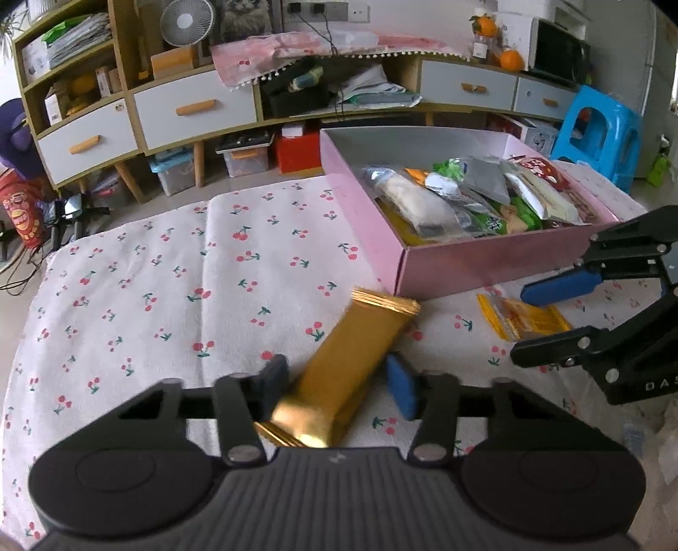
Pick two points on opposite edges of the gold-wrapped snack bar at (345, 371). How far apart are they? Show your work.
Physical size ≈ 3.1 cm
Opposite edges: (314, 353), (367, 385)
Size in pixels = √((367 − 314)² + (385 − 353)²) = 62 px
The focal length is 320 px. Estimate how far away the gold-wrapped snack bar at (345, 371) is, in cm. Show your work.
Distance from the camera = focal length × physical size ÷ size in pixels = 320 × 3.1 ÷ 62 = 16.0 cm
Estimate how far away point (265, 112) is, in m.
0.845
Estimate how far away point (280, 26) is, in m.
0.815
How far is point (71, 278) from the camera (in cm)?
21.3
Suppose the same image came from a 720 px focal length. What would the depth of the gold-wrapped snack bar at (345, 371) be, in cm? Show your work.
Distance from the camera = focal length × physical size ÷ size in pixels = 720 × 3.1 ÷ 62 = 36.0 cm
